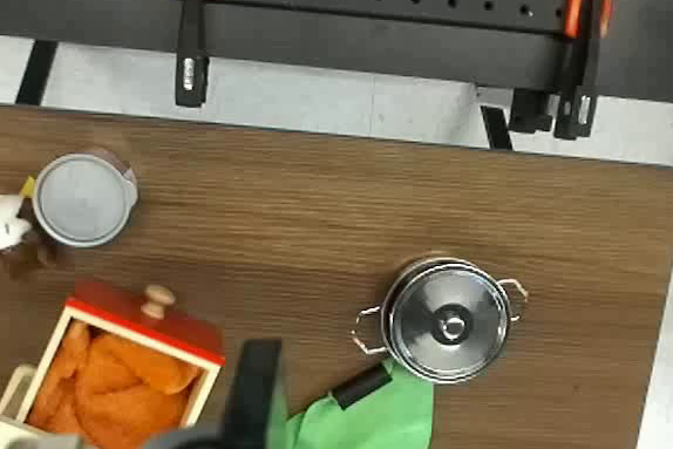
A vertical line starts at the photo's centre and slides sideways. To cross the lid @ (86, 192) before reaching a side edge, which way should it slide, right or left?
left

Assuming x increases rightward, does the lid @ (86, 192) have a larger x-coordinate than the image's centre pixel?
no

